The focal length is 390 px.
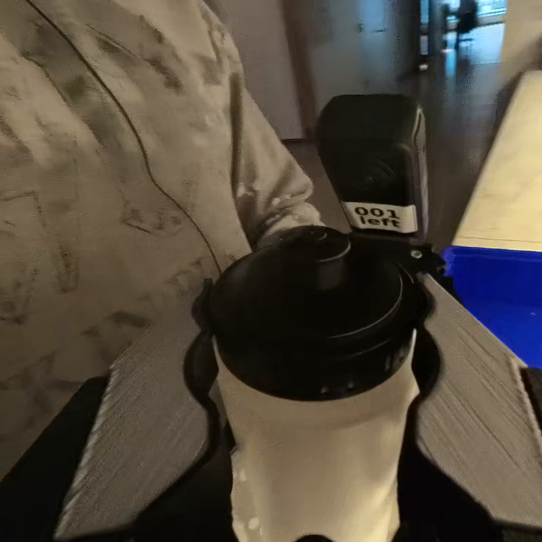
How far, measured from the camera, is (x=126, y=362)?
0.313 feet

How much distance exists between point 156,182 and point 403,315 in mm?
225

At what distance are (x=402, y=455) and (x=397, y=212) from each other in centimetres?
14.8

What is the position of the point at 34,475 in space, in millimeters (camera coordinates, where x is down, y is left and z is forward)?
(36, 40, 69)

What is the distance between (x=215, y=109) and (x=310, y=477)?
0.994 feet

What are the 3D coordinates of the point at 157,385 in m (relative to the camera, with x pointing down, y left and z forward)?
(0.026, 0.025, 0.087)

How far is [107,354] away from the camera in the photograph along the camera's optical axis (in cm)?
24.9

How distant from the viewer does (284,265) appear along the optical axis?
121mm

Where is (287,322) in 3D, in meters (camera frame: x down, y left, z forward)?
(0.016, -0.005, 0.111)

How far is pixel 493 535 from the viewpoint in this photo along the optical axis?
52 mm

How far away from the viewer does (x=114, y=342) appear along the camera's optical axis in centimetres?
25.3

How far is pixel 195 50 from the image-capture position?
1.108ft

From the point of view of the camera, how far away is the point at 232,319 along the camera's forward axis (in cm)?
11.8

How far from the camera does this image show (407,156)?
156mm

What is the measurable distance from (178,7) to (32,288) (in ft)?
0.793

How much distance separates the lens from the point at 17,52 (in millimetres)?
235
